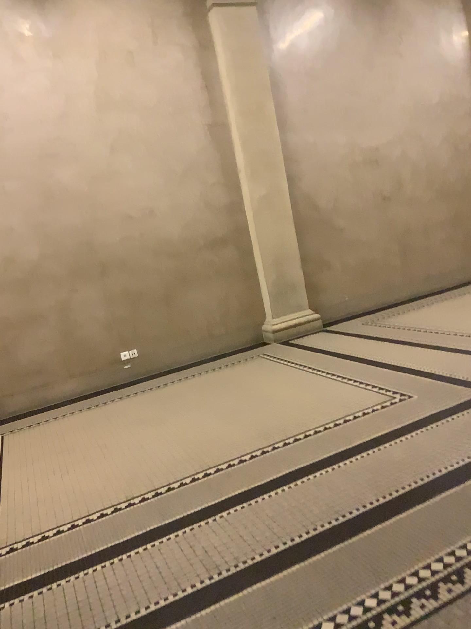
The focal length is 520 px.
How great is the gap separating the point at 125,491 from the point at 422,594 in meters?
1.84

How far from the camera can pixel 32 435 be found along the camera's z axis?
460cm

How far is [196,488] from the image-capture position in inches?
118

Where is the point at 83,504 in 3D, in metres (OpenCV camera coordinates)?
(-0.89, 1.15, 3.07)

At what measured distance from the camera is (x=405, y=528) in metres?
2.25

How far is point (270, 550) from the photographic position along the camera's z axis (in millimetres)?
2268

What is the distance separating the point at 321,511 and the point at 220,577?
600 millimetres

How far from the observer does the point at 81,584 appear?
7.51 ft

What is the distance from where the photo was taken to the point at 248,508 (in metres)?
2.66

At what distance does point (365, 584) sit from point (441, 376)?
2483 mm

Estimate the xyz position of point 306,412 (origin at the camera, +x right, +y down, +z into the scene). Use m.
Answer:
(0.54, 0.78, 3.87)

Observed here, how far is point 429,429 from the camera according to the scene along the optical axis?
3.15 m

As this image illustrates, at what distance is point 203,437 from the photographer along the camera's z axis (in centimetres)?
378

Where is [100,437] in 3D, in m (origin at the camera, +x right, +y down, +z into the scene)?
(-1.07, 1.04, 4.17)

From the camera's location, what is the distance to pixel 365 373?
4.56 meters

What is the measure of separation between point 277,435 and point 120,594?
5.33 feet
